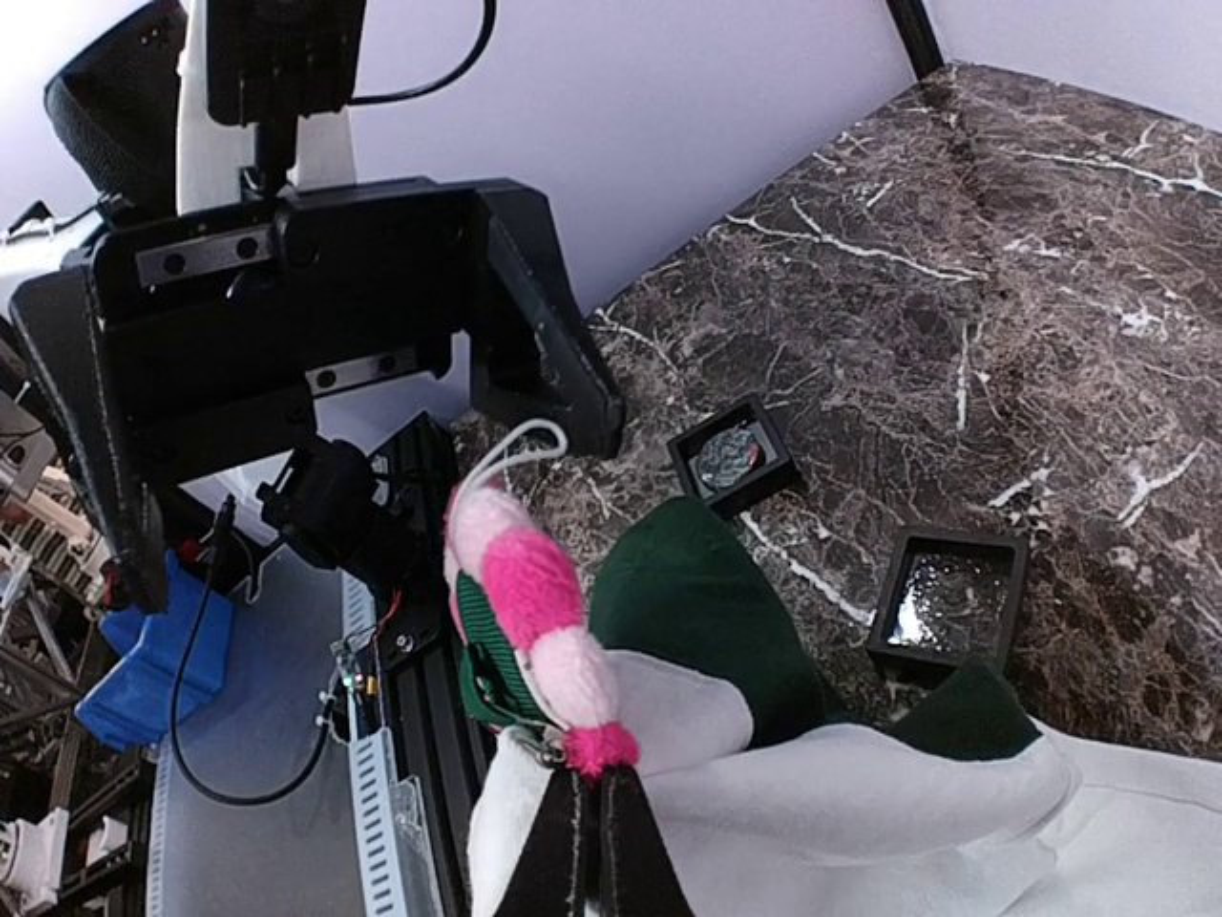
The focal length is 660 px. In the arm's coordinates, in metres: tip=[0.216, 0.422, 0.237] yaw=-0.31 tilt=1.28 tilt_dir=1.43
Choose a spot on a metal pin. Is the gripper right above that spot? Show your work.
Metal pin: pixel (552, 747)
Spot straight below the gripper: (849, 891)
Error right in the image ≈ -0.003 m
Error up in the image ≈ 0.005 m
Image right, in the arm's axes = (cos(yaw), sin(yaw)) = (cos(-0.31), sin(-0.31)) = (0.952, -0.305)
Image up, in the arm's axes = (-sin(yaw), cos(yaw)) = (0.305, 0.952)
Move = error right × image right + error up × image up = -0.003 × (0.952, -0.305) + 0.005 × (0.305, 0.952) = (-0.001, 0.006) m
Target = tip + move = (0.216, 0.422) + (-0.001, 0.006) = (0.215, 0.428) m
Distance to move = √((-0.001)² + 0.006²) = 0.006 m
Lined up (within 0.02 m)? 0.006 < 0.02, so yes
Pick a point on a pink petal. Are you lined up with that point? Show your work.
Pink petal: pixel (535, 583)
Spot straight below the gripper: (849, 891)
Error right in the image ≈ 0.005 m (as if seen from straight overhead; perspective puts the point's pixel left of the landing spot)
Error up in the image ≈ 0.025 m
Image right, in the arm's axes = (cos(yaw), sin(yaw)) = (cos(-0.31), sin(-0.31)) = (0.952, -0.305)
Image up, in the arm's axes = (-sin(yaw), cos(yaw)) = (0.305, 0.952)
Move = error right × image right + error up × image up = 0.005 × (0.952, -0.305) + 0.025 × (0.305, 0.952) = (0.012, 0.022) m
Target = tip + move = (0.216, 0.422) + (0.012, 0.022) = (0.228, 0.444) m
Distance to move = √(0.012² + 0.022²) = 0.025 m
Lined up (within 0.02 m)? 0.025 ≥ 0.02, so no
